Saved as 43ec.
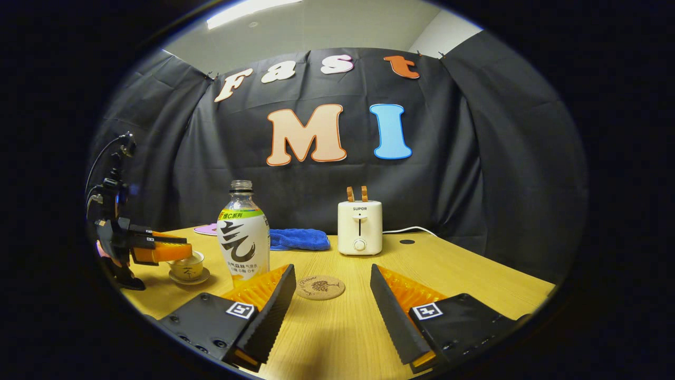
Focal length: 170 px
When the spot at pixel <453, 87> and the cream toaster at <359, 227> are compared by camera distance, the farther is the spot at pixel <453, 87>.
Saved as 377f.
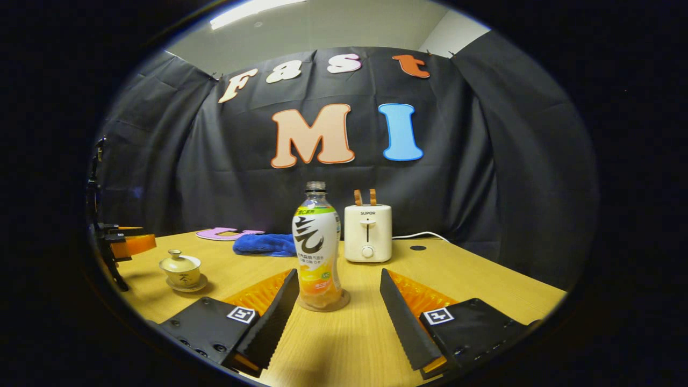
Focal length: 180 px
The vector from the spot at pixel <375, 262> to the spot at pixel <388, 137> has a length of 58.7 cm.
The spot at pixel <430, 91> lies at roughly 66.7 cm from the camera.
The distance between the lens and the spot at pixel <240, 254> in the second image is 47.9 cm.
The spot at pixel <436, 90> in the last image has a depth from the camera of 66.0 cm.
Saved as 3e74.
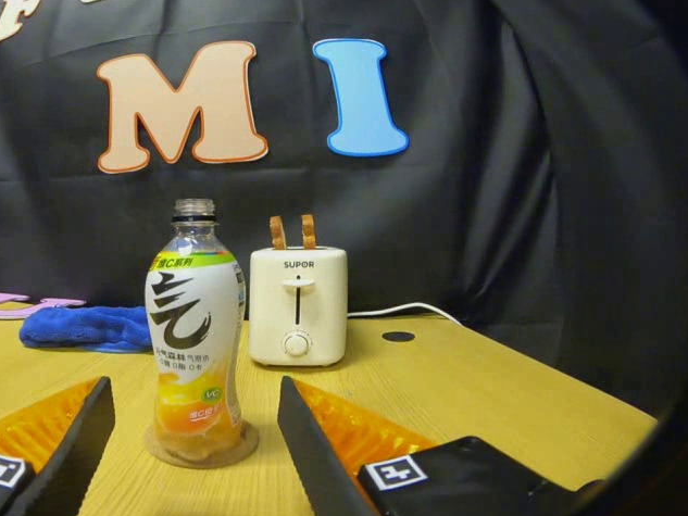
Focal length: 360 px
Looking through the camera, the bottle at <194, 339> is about 20.0 cm away.
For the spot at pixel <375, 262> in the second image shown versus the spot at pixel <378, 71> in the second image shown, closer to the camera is the spot at pixel <375, 262> in the second image shown.
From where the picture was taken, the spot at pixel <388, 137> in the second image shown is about 71.4 cm away.
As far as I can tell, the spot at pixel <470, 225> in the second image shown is 66.3 cm from the camera.
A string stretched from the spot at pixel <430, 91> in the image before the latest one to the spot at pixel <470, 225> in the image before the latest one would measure 79.5 cm.
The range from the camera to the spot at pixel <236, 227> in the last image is 71.3 cm.
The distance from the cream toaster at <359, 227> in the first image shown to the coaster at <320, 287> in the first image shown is 23.3 cm.
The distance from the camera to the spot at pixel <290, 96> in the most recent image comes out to 69.7 cm.
